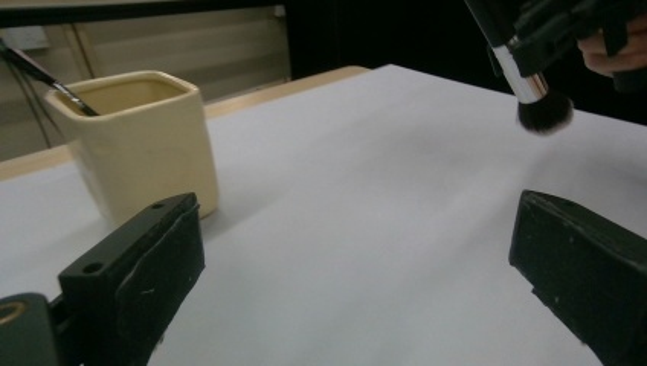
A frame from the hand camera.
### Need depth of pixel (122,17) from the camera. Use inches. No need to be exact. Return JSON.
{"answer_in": 36}

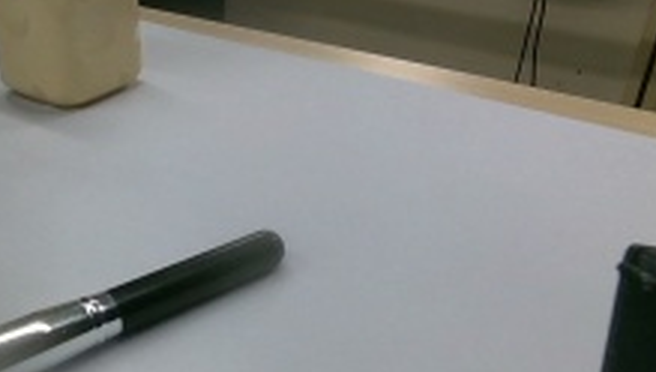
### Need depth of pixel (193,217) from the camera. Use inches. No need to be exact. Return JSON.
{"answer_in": 12}

